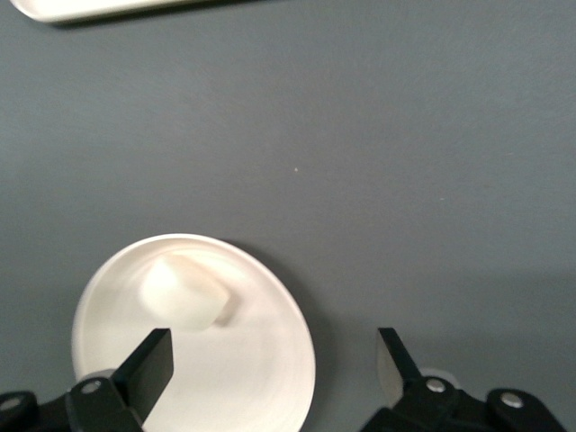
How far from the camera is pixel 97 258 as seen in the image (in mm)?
292

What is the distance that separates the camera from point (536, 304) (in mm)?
240

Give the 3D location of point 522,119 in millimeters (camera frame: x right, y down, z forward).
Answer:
(156, -66, 231)

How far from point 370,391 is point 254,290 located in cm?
11.7

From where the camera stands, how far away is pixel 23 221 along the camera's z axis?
301mm

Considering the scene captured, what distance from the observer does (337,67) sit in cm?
24.8

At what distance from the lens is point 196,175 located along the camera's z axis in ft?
0.893

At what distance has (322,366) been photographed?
0.268 metres

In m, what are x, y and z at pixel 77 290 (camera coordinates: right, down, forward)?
(-0.183, 0.063, 0.298)

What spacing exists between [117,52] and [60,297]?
212 millimetres

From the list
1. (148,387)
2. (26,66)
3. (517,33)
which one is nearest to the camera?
(148,387)

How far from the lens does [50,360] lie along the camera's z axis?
308mm

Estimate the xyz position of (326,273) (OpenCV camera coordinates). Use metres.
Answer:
(0.027, 0.042, 0.262)

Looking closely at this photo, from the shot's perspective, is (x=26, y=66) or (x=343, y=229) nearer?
(x=343, y=229)

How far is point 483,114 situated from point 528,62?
4.2cm

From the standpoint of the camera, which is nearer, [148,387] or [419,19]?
[148,387]

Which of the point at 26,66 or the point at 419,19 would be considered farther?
the point at 26,66

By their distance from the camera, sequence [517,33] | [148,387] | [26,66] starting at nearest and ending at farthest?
1. [148,387]
2. [517,33]
3. [26,66]

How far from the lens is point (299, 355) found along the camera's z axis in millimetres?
250

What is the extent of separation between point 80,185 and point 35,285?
101 mm

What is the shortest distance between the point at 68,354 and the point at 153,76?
0.249 meters

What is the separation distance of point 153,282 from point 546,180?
28.8cm

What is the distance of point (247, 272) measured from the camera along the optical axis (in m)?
0.266
